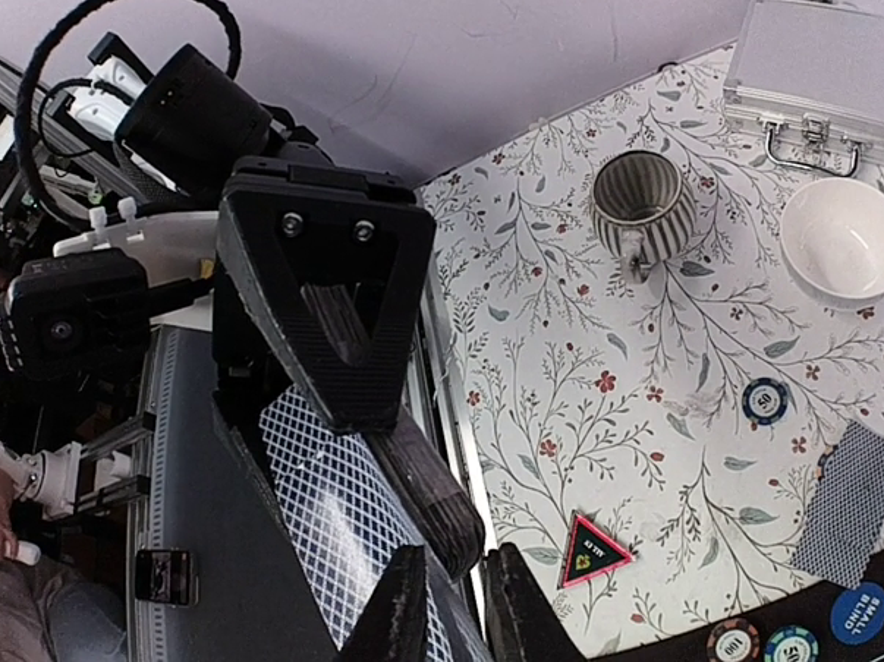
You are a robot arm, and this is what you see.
Operator check: the chip at (733, 640) left or right of TCP?
Right.

Operator check: the white bowl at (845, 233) left or right of TCP?
Right.

Operator check: the triangular marker left or right of TCP?
Right.

